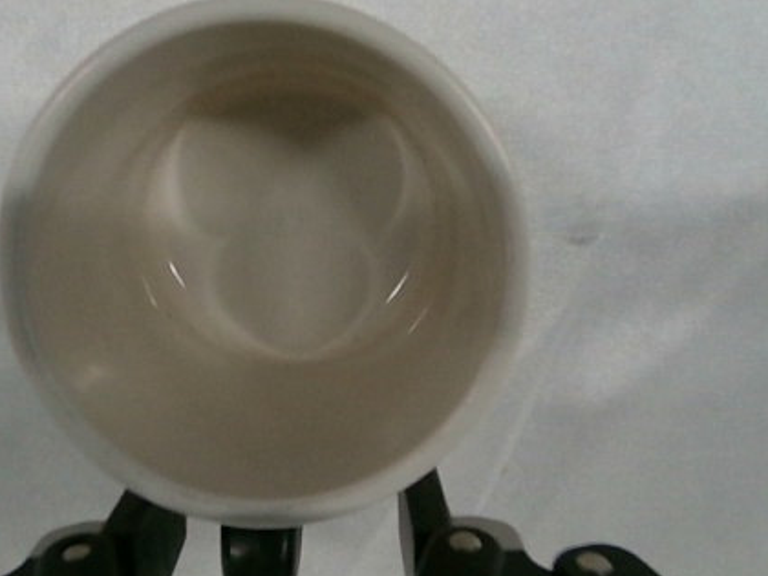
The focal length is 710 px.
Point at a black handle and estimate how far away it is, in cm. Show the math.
Pixel: (260, 560)
Edges: (222, 561), (298, 561)
Apparent span = 298 - 222 = 76 px
Actual span: about 1.6 cm
Distance from the camera = focal length * actual span / apparent span = 710 * 1.6 / 76 = 14.9 cm
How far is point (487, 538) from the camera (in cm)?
11.6
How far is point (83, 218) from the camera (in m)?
0.15
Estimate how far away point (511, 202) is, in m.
0.20
